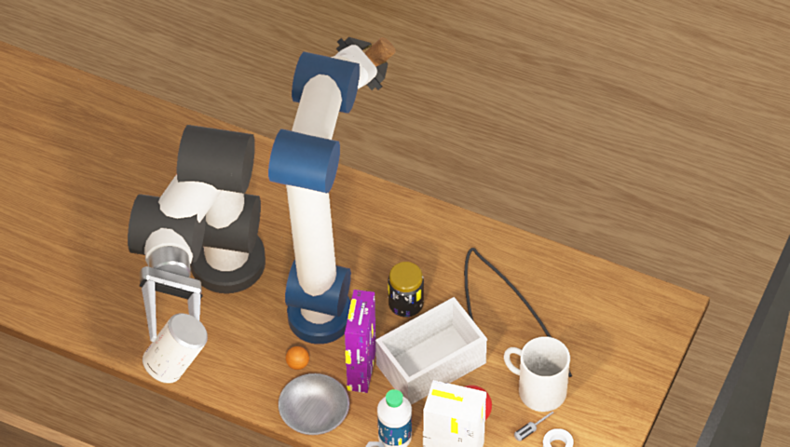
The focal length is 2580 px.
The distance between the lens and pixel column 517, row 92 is 19.7 feet.
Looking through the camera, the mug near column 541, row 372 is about 15.3 feet away.
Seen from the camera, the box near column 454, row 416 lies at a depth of 14.5 feet.
